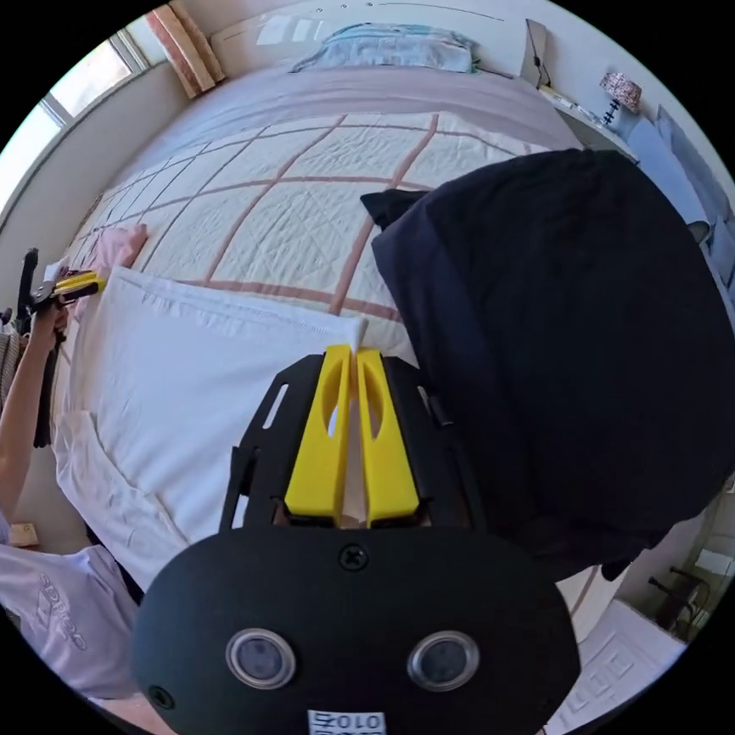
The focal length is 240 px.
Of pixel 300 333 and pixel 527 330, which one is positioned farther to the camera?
pixel 300 333

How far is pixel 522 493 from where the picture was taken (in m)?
0.124

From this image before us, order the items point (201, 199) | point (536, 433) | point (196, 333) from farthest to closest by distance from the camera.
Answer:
1. point (201, 199)
2. point (196, 333)
3. point (536, 433)

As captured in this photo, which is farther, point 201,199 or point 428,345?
point 201,199

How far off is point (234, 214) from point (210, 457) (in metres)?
0.360

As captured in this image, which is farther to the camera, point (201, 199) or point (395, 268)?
point (201, 199)

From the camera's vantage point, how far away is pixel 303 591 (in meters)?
0.036

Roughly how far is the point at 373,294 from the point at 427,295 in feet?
0.234

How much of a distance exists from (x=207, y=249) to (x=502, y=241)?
0.383m

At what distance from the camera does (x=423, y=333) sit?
0.641ft

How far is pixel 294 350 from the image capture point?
9.38 inches

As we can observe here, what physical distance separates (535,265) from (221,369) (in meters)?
0.312

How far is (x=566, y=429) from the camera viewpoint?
4.40 inches

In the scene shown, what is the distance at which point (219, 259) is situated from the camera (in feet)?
0.931

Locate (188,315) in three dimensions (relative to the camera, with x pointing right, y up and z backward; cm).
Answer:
(-24.2, 7.4, -26.8)

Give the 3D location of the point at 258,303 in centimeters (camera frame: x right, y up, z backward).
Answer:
(-12.7, 7.6, -25.8)

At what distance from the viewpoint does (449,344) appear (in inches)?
6.94

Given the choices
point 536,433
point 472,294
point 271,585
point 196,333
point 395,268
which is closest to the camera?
point 271,585

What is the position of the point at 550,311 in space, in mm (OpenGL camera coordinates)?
(116, 36, -125)

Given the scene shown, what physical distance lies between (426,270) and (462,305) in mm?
47

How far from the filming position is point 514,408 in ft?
0.455

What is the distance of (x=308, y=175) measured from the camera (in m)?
0.308

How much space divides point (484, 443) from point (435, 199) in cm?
21.3
